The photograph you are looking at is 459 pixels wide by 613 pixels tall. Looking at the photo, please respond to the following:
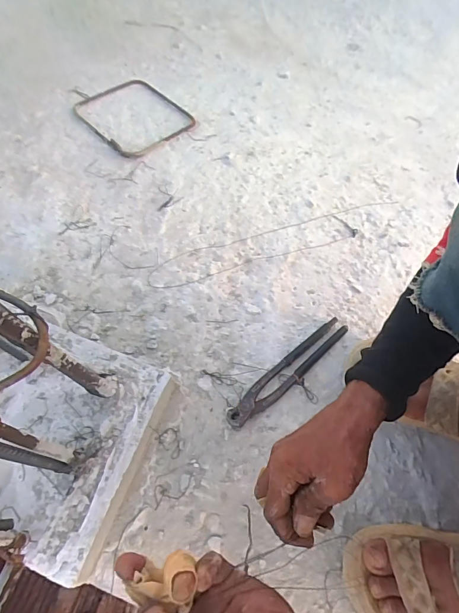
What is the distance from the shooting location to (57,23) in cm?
100.0

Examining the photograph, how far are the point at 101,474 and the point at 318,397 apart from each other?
297 millimetres

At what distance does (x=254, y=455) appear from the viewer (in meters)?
0.475

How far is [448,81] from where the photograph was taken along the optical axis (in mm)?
879

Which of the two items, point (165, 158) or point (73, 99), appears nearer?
point (165, 158)

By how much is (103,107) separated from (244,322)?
62.7cm

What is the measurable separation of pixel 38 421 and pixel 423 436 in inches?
19.49

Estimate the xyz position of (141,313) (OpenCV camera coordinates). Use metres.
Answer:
(-0.139, 0.011, 0.571)

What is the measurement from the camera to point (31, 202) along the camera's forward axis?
0.684 meters

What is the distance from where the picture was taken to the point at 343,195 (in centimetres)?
68.2

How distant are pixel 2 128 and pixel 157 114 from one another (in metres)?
0.338

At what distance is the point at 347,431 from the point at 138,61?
0.987m

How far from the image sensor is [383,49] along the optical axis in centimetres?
90.6

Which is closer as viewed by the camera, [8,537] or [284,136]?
[8,537]

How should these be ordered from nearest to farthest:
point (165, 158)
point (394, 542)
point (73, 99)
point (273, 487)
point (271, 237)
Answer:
point (273, 487) < point (394, 542) < point (271, 237) < point (165, 158) < point (73, 99)

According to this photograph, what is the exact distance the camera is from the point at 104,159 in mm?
734

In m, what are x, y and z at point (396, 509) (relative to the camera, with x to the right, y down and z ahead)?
(0.207, 0.252, 0.450)

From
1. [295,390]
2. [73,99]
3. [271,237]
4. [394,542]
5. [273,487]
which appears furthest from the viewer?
[73,99]

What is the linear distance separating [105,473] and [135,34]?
1114 mm

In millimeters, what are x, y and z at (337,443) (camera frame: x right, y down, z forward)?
(95, 119, 316)

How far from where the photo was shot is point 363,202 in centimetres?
67.9

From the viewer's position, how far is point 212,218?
0.658m
